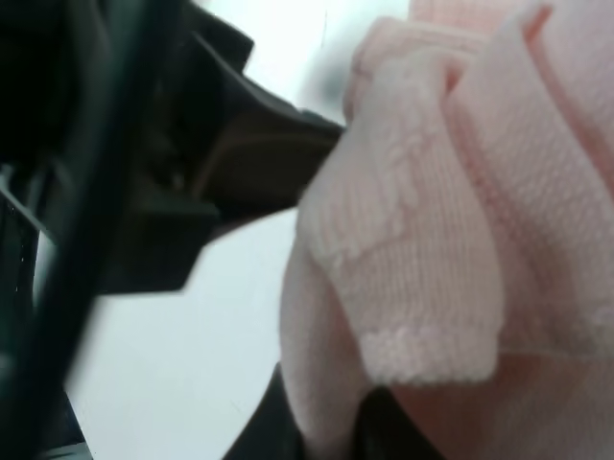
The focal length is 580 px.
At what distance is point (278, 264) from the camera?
224mm

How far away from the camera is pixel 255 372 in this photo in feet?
0.800

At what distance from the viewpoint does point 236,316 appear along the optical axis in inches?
9.92

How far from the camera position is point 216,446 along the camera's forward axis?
0.274 m

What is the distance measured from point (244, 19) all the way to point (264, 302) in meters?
0.111

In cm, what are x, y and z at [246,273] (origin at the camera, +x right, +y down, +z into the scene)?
(-2.6, 1.7, 24.4)

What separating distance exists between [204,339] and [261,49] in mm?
136

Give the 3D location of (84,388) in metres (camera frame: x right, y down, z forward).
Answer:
(-0.157, 0.110, 0.414)

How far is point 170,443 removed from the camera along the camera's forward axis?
1.028 ft

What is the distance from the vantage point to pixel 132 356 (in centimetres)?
34.5

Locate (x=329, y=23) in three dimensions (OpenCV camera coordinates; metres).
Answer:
(0.007, -0.068, 0.191)

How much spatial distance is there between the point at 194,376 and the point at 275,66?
15.7cm

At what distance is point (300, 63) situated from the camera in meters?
0.205

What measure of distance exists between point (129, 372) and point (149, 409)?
1.24 inches

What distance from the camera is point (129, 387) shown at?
1.158 ft

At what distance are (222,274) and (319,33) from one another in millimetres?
114

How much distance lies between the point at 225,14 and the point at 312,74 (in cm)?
6.2

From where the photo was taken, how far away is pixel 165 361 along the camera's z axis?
31.2cm

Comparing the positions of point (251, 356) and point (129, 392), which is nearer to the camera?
point (251, 356)
